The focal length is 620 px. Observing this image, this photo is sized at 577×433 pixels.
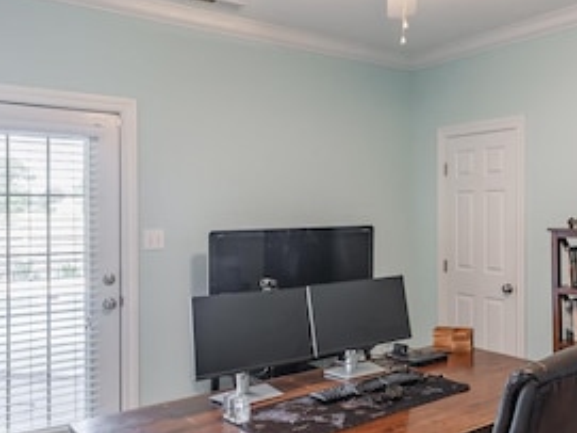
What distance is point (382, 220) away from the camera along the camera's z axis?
4476 mm

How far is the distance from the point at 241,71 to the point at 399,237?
1.62 metres

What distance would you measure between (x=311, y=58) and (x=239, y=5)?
0.74 m

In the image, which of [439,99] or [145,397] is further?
[439,99]

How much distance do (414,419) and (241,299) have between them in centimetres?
76

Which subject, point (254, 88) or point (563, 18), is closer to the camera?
point (563, 18)

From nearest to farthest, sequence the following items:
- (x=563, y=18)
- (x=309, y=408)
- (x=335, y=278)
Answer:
(x=309, y=408) → (x=563, y=18) → (x=335, y=278)

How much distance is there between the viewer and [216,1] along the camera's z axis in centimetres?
358

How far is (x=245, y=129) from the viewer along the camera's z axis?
13.1ft

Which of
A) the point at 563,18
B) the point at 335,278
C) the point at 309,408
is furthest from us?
the point at 335,278

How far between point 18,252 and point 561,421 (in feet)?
9.18

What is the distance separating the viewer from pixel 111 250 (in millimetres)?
3578

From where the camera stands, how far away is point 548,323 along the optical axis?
3.52 meters

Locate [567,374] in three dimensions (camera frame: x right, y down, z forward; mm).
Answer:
(648, 367, 1337)

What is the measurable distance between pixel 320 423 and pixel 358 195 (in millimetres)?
2571

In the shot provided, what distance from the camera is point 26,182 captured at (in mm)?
3383

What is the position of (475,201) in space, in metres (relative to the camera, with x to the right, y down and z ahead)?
(1.28, -0.10, 4.06)

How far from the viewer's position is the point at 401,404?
6.94ft

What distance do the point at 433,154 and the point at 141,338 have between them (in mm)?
2290

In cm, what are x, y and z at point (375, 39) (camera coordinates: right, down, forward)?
(60, -117, 415)

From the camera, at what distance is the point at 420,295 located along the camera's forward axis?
4531mm

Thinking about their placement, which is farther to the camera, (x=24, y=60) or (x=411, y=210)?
(x=411, y=210)

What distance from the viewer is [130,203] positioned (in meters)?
3.62
